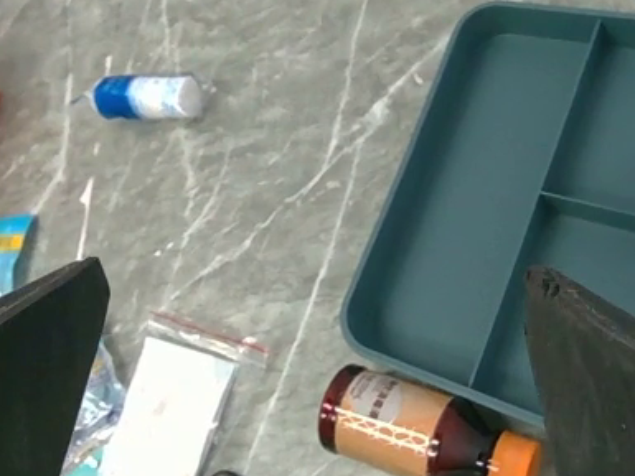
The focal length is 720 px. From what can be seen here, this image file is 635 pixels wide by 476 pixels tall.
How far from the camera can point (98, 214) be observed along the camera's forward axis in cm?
52.4

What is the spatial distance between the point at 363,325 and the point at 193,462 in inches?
4.98

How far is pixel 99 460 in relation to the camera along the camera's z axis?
1.469 ft

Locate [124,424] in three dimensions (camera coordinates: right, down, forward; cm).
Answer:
(-11.6, 11.2, 44.2)

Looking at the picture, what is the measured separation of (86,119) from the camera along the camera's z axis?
22.27 inches

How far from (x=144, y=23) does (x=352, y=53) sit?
20.1 cm

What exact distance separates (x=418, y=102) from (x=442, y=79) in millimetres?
36

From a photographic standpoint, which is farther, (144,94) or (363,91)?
(144,94)

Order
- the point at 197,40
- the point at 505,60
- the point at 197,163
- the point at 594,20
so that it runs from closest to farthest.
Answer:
the point at 594,20 → the point at 505,60 → the point at 197,163 → the point at 197,40

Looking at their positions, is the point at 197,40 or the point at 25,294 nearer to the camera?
the point at 25,294

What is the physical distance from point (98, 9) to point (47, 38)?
0.188 feet

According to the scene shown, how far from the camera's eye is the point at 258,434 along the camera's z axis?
41.1cm

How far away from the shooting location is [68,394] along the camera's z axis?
13.5 cm

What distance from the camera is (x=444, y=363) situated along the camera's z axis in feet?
1.23

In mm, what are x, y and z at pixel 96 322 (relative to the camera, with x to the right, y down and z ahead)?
(-45, 17, 149)

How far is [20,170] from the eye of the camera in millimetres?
581

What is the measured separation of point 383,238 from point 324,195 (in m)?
0.07

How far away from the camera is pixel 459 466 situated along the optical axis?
320 millimetres

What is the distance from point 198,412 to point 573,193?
244mm

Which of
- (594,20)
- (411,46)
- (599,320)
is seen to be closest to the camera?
(599,320)

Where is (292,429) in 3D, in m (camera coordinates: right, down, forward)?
(-0.013, 0.105, 0.403)

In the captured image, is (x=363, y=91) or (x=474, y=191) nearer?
(x=474, y=191)

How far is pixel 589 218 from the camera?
0.36 meters
